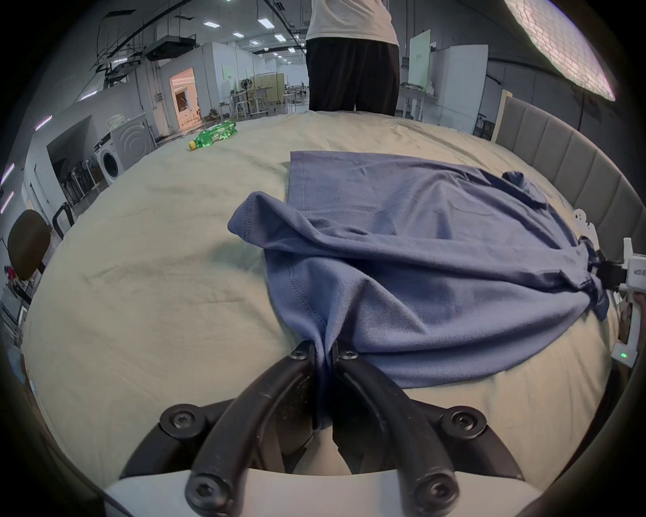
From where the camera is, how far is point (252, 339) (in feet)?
0.34

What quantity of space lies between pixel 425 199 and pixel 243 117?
560.7cm

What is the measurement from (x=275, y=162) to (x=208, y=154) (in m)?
0.23

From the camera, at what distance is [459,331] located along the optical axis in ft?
0.32

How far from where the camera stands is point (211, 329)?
0.11 metres

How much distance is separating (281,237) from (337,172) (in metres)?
0.14

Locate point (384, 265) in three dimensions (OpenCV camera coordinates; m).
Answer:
(0.042, 0.004, 0.127)

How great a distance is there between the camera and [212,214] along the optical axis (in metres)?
0.19

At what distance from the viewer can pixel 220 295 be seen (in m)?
0.12

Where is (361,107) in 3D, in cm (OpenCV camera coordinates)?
(17.2, -69.1, 68.5)

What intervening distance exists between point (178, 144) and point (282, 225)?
2.813 ft

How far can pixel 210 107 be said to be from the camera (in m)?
4.17

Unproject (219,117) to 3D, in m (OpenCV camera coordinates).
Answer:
(-3.198, -4.383, 4.296)

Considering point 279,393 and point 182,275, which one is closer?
point 279,393

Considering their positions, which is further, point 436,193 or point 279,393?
point 436,193

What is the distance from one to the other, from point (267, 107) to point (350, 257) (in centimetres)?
606.3

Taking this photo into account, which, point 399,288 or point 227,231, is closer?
point 399,288

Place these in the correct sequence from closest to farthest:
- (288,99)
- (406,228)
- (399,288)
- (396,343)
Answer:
(396,343)
(399,288)
(406,228)
(288,99)

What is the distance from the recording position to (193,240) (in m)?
0.16

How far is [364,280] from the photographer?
0.355 ft

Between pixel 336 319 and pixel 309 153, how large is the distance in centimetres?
24.4

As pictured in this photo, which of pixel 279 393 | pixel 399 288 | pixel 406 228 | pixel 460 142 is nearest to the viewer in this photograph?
pixel 279 393

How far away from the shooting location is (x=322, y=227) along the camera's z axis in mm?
151
